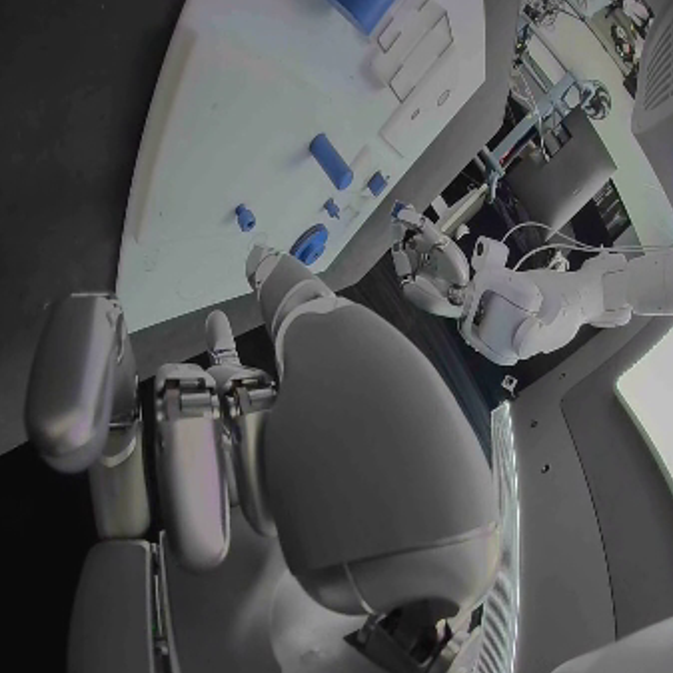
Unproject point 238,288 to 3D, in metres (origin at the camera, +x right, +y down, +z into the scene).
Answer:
(-0.120, -0.048, 0.313)

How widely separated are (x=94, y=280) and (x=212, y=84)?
0.459 feet

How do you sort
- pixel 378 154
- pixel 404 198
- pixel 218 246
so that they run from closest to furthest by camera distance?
pixel 218 246
pixel 378 154
pixel 404 198

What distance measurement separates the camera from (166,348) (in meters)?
0.294

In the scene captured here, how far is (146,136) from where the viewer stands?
0.327ft

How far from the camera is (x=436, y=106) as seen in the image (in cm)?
27.2

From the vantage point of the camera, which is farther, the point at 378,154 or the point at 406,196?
the point at 406,196

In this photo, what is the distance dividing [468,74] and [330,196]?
8.82 inches

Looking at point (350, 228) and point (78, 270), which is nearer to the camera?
point (78, 270)

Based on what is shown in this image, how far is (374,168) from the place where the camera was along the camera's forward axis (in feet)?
0.995

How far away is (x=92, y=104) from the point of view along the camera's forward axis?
7.0 cm

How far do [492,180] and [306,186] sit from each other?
1534mm

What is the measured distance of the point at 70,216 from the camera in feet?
0.314

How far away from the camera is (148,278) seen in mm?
179

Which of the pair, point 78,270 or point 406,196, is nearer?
point 78,270

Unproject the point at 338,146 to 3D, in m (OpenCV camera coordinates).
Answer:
(0.005, -0.138, 0.223)

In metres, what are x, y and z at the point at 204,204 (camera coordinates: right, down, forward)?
(-0.084, -0.070, 0.152)

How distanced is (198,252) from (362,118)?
0.176 m

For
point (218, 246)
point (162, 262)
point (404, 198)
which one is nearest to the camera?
point (162, 262)

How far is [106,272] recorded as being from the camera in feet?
0.476

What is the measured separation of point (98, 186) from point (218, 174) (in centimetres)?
7.3

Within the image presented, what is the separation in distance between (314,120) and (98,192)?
14.6 cm

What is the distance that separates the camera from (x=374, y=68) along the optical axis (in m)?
0.167
